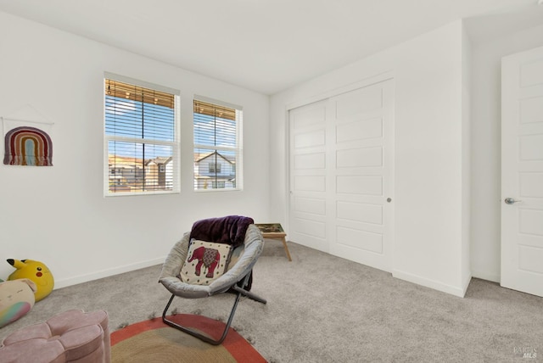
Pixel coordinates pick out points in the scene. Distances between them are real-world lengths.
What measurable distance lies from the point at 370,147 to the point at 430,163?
29.5 inches

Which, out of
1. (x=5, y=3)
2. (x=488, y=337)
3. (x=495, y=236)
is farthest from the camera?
(x=495, y=236)

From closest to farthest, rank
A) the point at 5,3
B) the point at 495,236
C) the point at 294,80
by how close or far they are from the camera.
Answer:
the point at 5,3 → the point at 495,236 → the point at 294,80

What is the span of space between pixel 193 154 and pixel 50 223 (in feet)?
5.78

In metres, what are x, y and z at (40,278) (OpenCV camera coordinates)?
(-2.19, 0.92, 2.33)

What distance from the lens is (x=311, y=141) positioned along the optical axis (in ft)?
13.2

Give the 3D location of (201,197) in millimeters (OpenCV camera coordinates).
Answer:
(-1061, 238, 3732)

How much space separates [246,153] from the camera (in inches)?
170

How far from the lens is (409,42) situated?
2.77 m

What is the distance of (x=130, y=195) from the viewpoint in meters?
3.08

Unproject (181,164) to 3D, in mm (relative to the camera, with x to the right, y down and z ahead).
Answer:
(-1282, -247, 3492)

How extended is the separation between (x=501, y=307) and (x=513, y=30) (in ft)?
9.05

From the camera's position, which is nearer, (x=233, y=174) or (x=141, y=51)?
(x=141, y=51)

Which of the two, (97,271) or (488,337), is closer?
(488,337)

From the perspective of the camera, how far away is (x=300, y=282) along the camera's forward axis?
9.00ft

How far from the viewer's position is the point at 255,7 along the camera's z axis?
7.39 ft

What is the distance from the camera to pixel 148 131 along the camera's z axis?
10.6ft

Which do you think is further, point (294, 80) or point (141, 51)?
point (294, 80)

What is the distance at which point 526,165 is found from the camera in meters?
2.44

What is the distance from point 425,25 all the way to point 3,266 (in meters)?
4.75

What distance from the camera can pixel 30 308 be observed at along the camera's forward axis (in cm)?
214

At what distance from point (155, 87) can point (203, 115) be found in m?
0.76

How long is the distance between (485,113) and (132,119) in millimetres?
4187
